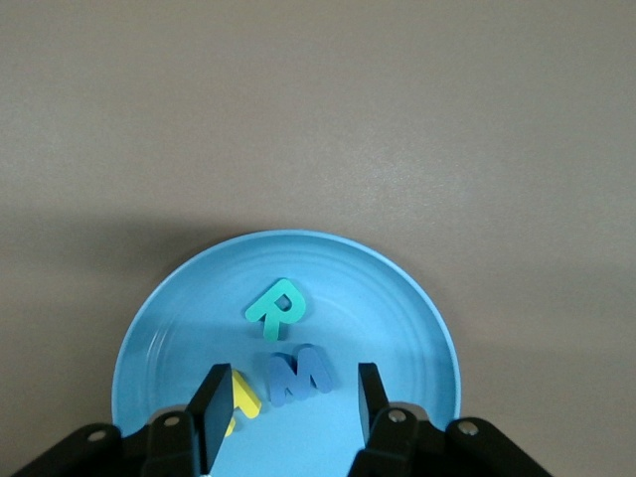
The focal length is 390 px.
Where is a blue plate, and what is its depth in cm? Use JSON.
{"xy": [370, 313], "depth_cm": 23.4}
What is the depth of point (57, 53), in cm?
21.9
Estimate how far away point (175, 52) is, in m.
0.223
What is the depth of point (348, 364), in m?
0.237
